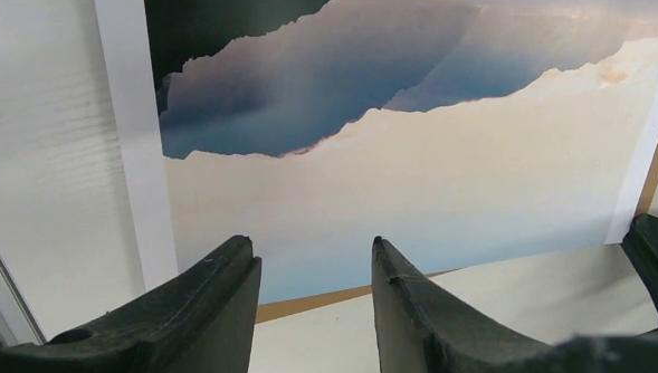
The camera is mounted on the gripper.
[INFO] the spot at pixel (30, 136) depth from viewpoint: 0.182 m
[INFO] farther from viewpoint the spot at pixel (473, 18) vs the spot at pixel (182, 336): the spot at pixel (473, 18)
[INFO] farther from camera (the spot at pixel (315, 117) vs the spot at pixel (430, 180)): the spot at pixel (430, 180)
[INFO] camera range to the spot at pixel (640, 237): 0.313 m
[INFO] the spot at pixel (430, 180) / the spot at pixel (640, 237) distance: 0.167 m
[INFO] the spot at pixel (416, 101) depth estimate: 0.225 m
